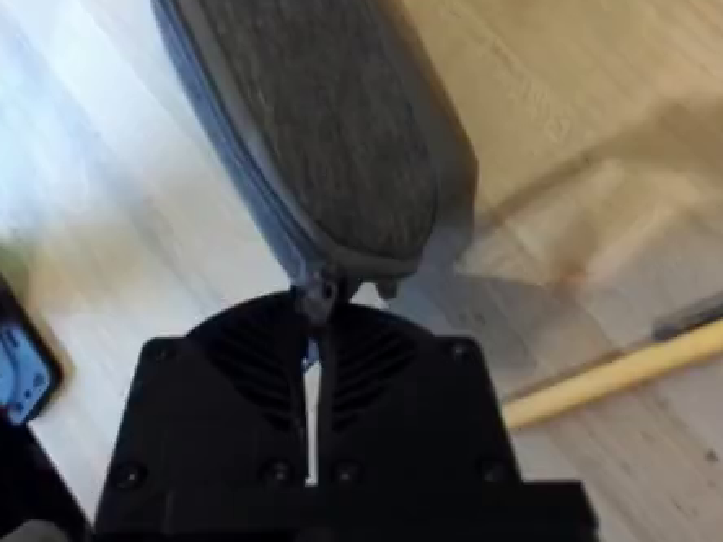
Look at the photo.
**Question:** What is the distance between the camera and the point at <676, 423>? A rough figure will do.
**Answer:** The camera sees the point at <676, 423> at a depth of 9 in.

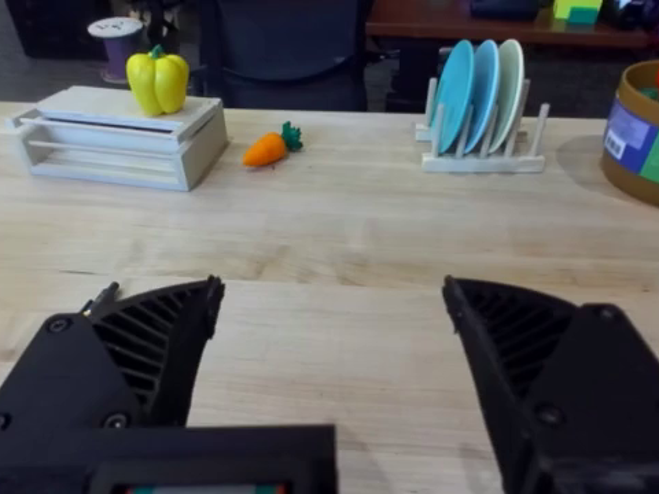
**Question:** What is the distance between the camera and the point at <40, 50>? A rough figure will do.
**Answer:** The camera sees the point at <40, 50> at a depth of 143 in.

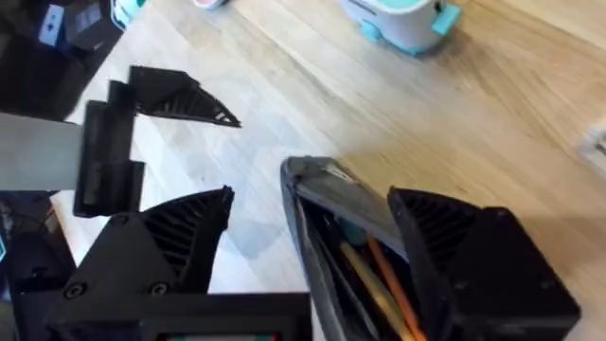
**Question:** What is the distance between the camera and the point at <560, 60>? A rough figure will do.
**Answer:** The camera sees the point at <560, 60> at a depth of 13 in.

